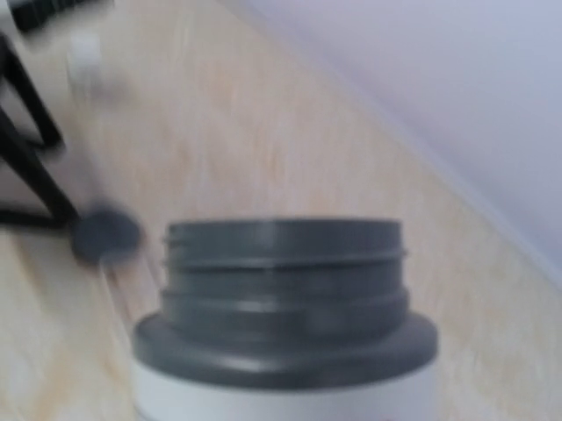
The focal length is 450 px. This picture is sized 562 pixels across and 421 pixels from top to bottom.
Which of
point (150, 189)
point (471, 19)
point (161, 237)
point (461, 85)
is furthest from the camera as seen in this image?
point (461, 85)

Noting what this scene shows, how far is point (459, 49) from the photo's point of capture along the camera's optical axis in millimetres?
517

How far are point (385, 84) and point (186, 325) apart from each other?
1.968 feet

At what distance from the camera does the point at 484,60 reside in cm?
50.0

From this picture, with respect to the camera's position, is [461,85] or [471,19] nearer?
[471,19]

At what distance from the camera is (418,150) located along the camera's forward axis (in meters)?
0.562

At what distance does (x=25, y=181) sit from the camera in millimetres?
200

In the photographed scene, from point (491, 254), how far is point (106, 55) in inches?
19.01

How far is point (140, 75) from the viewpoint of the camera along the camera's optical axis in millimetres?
468

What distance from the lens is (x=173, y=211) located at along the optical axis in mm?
362

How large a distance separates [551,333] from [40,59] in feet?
2.000

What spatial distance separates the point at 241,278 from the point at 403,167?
47.9 centimetres

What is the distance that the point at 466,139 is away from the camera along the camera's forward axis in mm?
553

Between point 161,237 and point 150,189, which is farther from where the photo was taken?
point 150,189

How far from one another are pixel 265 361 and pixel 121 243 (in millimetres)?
277

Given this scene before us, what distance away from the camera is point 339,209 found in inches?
16.92

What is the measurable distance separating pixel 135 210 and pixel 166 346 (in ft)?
0.976

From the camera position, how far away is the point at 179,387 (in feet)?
0.206

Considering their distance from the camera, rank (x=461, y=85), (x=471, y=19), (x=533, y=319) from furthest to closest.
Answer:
(x=461, y=85)
(x=471, y=19)
(x=533, y=319)

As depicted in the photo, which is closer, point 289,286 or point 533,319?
point 289,286

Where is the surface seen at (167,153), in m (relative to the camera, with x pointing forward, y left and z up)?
(0.404, 0.100, 0.053)

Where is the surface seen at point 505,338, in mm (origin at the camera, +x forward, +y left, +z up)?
(388, -216, -120)

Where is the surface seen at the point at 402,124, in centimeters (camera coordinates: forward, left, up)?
(60.0, -17.4, 11.9)
